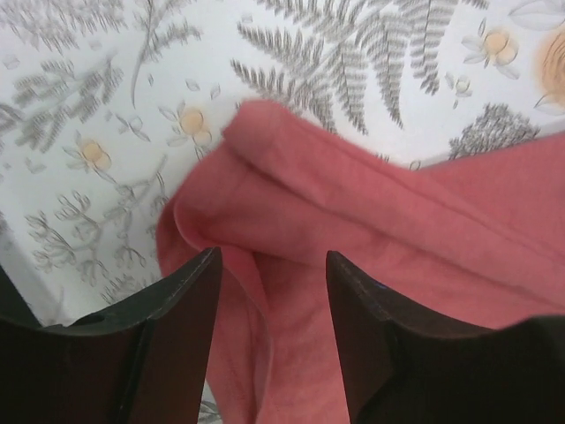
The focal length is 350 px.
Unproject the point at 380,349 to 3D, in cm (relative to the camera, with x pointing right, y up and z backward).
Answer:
(2.2, -2.8, -7.3)

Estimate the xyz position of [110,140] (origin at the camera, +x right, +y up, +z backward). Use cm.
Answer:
(-8.8, 4.0, -18.4)

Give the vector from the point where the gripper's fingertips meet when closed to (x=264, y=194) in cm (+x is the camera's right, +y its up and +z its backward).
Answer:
(-0.4, 2.8, -1.6)

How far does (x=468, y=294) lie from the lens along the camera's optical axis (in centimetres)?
18.1

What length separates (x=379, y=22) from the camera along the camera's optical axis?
168mm

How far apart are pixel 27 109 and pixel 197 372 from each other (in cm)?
17.0

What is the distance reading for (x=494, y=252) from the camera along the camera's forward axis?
0.544 feet

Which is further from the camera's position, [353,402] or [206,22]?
[206,22]

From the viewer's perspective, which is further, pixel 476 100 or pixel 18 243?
pixel 18 243

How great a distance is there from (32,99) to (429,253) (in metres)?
0.224

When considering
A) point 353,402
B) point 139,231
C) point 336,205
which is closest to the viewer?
point 353,402

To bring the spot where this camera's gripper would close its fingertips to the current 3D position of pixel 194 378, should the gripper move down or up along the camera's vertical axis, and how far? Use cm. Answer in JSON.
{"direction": "down", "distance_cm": 3.2}

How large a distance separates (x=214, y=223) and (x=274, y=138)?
0.165 ft

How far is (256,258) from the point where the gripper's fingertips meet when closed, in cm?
3.8

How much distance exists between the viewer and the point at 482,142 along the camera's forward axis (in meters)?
0.174

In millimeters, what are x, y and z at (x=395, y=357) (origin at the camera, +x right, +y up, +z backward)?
(22, -26, -64)

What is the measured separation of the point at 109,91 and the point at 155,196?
0.060 m

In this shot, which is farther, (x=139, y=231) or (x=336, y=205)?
(x=139, y=231)

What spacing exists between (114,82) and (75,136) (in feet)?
0.119

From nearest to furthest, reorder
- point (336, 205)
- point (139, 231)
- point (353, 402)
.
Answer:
1. point (353, 402)
2. point (336, 205)
3. point (139, 231)

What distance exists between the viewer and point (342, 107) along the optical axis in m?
0.175

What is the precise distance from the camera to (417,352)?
0.054m

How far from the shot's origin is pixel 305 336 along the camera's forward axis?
19.4 cm

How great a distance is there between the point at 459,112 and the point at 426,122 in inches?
0.65

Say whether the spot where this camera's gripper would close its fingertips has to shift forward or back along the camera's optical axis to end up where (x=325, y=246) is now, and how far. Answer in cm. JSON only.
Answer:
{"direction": "forward", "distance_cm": 2.5}

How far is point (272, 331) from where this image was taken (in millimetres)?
193

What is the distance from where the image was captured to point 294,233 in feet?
0.563
